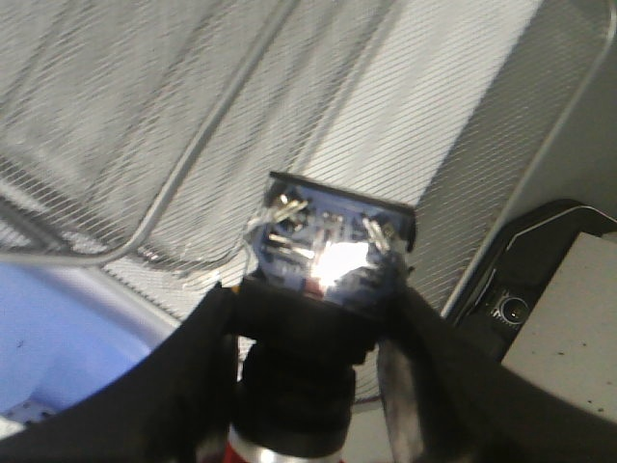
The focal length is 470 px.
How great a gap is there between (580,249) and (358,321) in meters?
0.92

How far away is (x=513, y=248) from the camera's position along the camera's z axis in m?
1.01

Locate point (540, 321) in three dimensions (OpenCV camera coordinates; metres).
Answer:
(0.412, 0.199, 0.849)

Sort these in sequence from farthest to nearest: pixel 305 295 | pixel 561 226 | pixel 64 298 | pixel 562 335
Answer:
pixel 561 226 > pixel 562 335 > pixel 64 298 > pixel 305 295

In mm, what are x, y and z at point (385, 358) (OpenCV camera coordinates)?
(18, 36, 114)

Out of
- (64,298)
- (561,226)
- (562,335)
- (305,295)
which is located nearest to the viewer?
(305,295)

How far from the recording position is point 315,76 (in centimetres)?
36.0

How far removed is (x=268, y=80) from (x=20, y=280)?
231 millimetres

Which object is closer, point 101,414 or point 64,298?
point 101,414

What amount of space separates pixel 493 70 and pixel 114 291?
1.085 feet

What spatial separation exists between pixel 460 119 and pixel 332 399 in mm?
287

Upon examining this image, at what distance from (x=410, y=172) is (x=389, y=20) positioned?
0.379 feet

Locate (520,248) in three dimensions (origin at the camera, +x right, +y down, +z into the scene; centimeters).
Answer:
(44.4, 8.1, 100.3)

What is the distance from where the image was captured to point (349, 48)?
36.0cm

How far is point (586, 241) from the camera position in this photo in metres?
0.88

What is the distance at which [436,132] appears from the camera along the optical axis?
0.35 meters

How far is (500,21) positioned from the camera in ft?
1.15

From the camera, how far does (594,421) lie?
63 mm

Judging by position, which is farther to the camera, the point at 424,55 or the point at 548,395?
the point at 424,55

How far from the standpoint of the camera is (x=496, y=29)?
1.153ft

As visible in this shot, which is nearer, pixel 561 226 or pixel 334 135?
pixel 334 135

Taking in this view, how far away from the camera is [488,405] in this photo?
0.216 feet

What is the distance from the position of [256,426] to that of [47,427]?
54 mm
